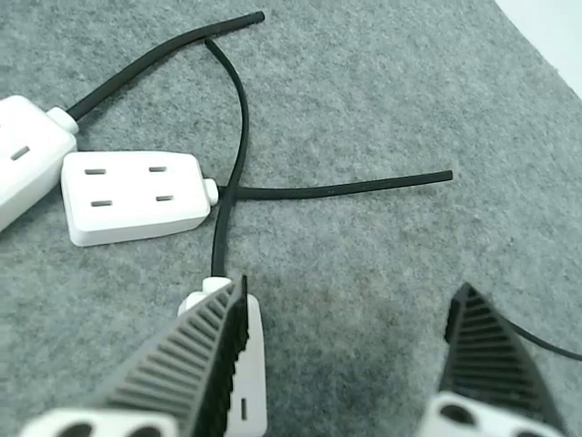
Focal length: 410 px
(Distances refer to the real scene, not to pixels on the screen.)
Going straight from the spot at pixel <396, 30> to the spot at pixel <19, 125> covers 24.1 cm.
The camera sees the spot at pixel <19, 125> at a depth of 14.0 cm.
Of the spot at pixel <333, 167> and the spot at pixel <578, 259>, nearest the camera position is the spot at pixel <333, 167>.
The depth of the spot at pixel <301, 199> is 20.2 cm.
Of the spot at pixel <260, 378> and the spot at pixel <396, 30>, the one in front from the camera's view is the spot at pixel <260, 378>.
